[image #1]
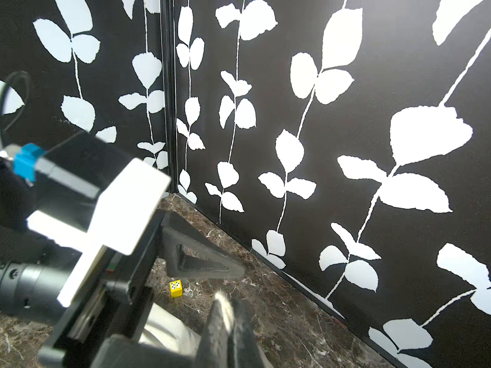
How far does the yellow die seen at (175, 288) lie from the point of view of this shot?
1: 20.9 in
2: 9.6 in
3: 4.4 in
1
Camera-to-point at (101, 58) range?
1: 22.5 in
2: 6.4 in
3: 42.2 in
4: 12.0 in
1
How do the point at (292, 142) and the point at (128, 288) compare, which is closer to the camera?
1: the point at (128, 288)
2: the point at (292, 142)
1
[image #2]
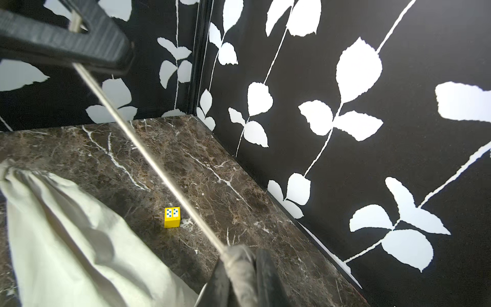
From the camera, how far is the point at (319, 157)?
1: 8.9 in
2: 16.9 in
2
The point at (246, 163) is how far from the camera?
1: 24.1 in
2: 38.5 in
1
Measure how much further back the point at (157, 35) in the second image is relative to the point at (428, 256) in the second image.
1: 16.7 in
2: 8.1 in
2
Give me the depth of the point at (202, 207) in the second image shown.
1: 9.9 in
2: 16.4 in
2
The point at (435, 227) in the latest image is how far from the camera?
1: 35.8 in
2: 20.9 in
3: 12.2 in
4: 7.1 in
3
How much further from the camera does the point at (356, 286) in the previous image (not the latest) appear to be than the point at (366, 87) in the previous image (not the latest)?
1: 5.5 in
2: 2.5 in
1
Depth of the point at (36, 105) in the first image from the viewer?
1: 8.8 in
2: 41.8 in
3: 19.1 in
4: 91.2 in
3
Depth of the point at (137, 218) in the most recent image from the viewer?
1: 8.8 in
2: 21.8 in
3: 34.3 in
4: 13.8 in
4
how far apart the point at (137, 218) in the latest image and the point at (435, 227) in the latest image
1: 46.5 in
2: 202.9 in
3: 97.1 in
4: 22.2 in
4
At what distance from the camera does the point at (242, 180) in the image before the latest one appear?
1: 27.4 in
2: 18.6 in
1
